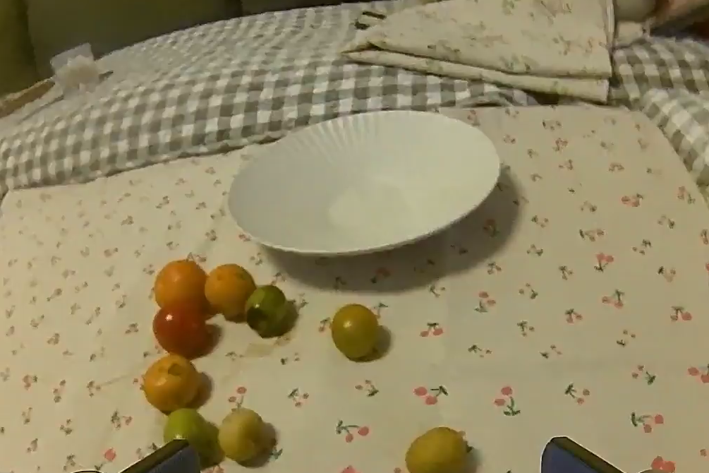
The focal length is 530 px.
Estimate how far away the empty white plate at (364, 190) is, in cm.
40.7
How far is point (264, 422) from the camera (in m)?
0.29
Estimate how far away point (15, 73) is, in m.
1.01
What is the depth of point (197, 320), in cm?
33.4
